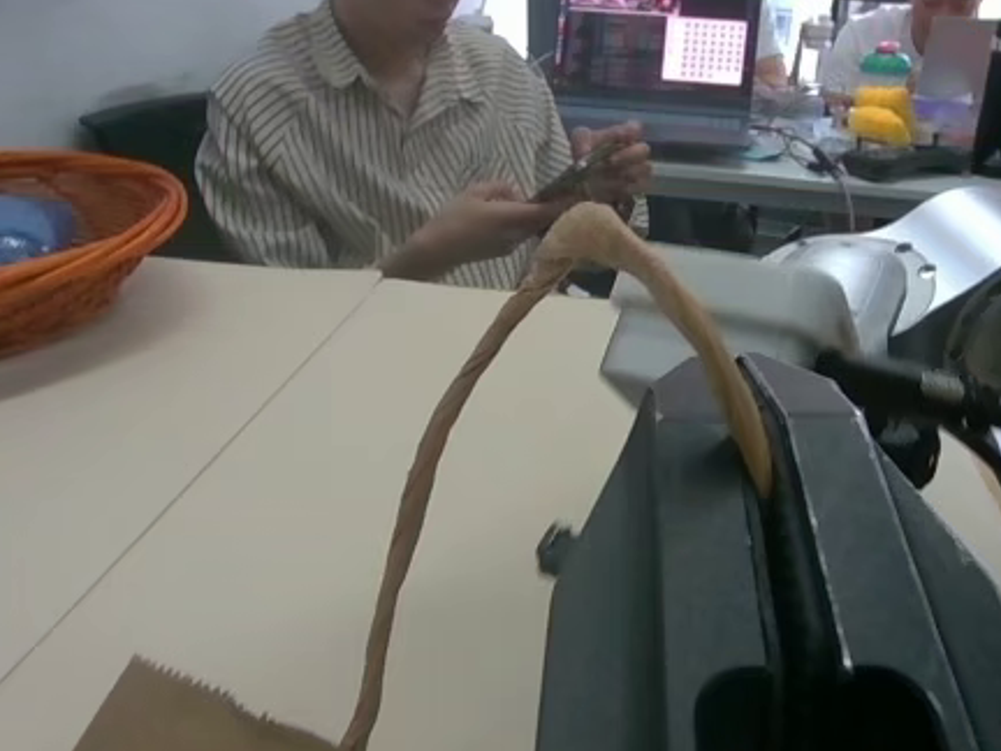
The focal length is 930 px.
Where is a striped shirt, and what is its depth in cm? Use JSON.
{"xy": [316, 172], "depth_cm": 95.9}
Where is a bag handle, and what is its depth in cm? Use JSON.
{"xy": [578, 237], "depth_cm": 9.3}
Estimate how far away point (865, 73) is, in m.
1.503
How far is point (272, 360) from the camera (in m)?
0.599
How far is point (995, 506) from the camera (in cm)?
48.7
